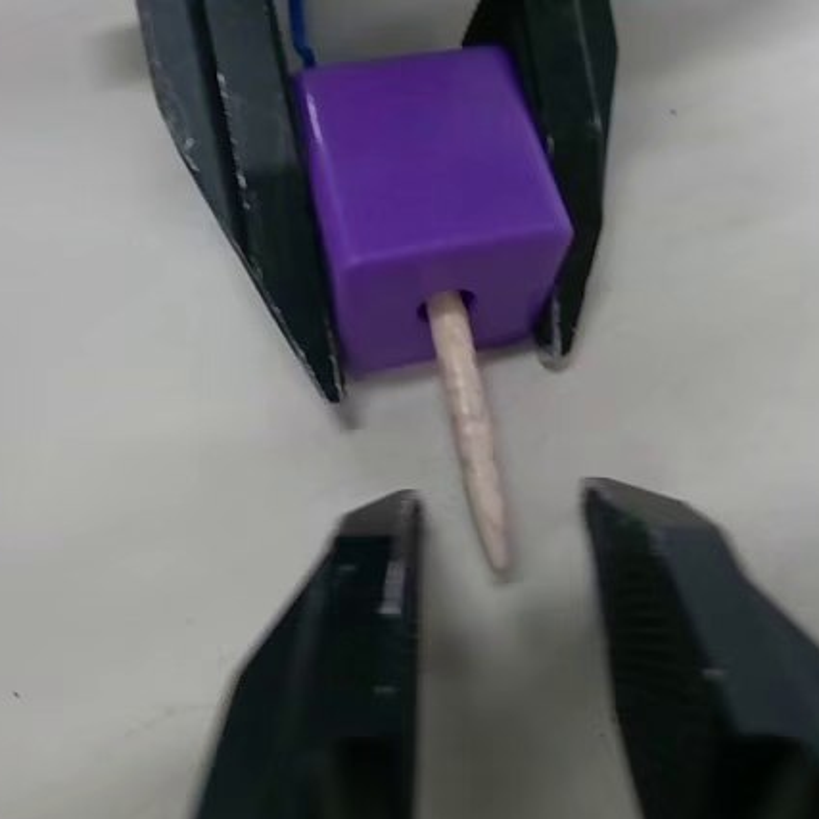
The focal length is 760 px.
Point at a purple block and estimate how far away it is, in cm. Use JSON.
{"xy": [434, 183], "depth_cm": 9.1}
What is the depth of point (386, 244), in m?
0.09
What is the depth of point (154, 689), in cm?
9.8
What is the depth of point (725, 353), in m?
0.11
